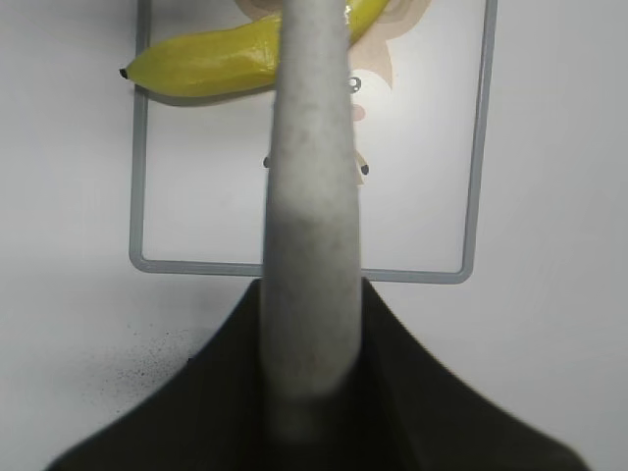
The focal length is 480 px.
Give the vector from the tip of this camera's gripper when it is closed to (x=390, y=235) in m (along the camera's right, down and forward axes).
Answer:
(0.050, -0.014, 0.194)

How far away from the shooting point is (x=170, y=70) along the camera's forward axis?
264mm

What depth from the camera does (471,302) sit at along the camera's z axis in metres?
0.327

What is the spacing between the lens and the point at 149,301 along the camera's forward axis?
0.310 meters

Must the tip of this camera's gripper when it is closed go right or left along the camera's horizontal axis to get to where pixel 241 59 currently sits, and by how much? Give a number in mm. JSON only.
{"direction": "left", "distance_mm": 40}

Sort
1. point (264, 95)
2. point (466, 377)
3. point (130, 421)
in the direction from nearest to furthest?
point (130, 421) < point (264, 95) < point (466, 377)

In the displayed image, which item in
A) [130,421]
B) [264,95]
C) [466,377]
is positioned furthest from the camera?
[466,377]

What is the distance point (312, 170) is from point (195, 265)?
0.234 meters

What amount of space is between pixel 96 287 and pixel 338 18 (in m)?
0.267

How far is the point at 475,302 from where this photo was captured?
32.7cm

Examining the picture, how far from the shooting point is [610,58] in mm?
317

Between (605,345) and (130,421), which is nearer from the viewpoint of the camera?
(130,421)

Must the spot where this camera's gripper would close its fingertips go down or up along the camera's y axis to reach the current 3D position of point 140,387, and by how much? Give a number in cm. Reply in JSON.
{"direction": "down", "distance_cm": 8.5}

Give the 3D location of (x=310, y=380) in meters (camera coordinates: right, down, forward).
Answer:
(-0.001, 0.028, 0.084)

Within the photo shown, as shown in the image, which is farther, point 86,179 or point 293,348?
point 86,179

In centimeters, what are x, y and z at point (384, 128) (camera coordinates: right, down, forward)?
(4.4, -5.7, 30.8)

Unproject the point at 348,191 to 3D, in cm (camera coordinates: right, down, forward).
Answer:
(0.6, -0.5, 9.1)

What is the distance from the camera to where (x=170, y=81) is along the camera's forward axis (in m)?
0.267

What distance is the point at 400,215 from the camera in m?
0.314

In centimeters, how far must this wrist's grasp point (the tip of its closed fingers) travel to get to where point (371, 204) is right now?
19.7

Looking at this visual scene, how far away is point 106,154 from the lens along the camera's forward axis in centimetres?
29.9

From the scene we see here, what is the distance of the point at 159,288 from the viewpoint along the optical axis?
0.310 m

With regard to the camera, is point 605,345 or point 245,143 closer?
point 245,143

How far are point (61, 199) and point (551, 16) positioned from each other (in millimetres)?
330

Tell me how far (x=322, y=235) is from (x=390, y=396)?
30 mm

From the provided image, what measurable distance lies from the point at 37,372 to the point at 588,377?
36.8 centimetres

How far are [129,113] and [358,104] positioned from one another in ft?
0.467
